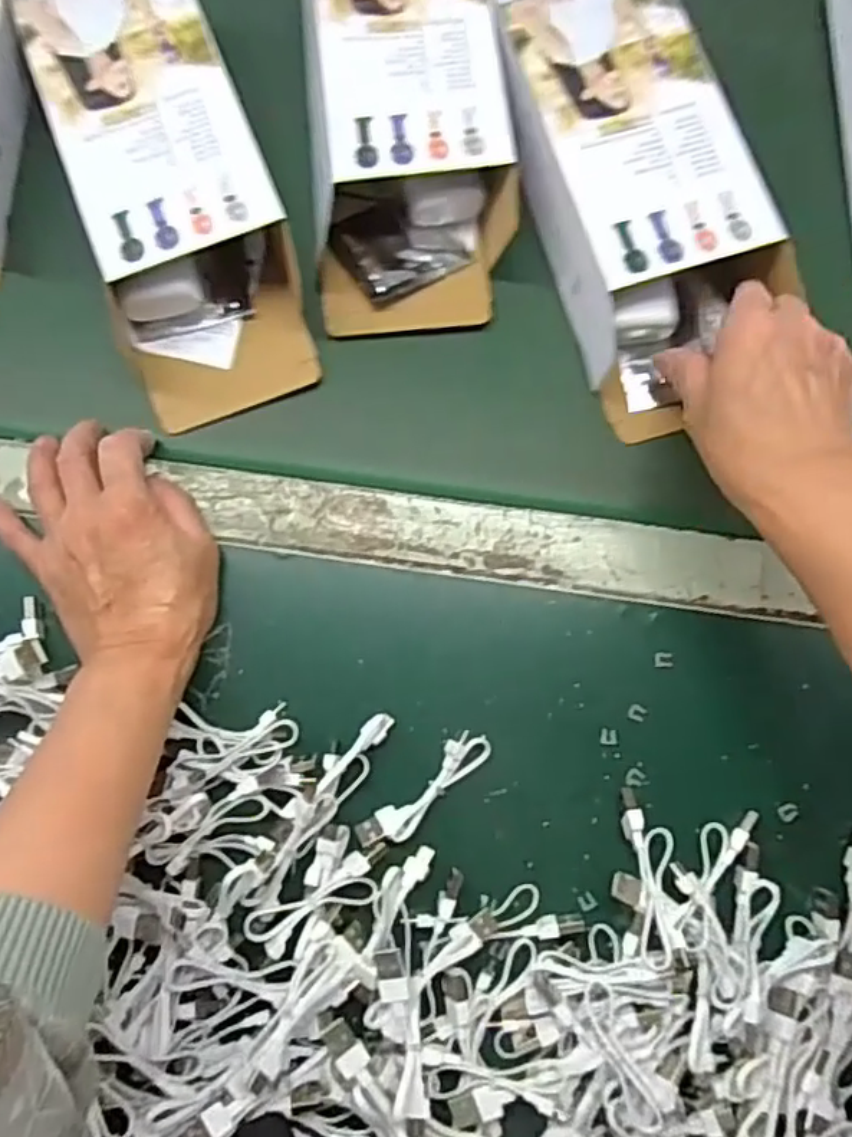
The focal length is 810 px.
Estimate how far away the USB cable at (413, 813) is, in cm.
40.0
